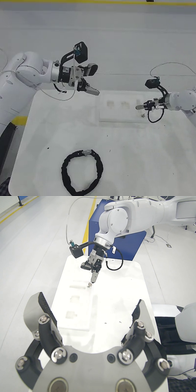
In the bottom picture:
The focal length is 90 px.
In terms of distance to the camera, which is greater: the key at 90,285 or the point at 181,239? the point at 181,239
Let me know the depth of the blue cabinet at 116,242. 690 mm
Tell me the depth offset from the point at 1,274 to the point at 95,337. -808 mm
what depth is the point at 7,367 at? 719 mm
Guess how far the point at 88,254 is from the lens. 823 mm
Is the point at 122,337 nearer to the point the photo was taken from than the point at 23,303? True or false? true
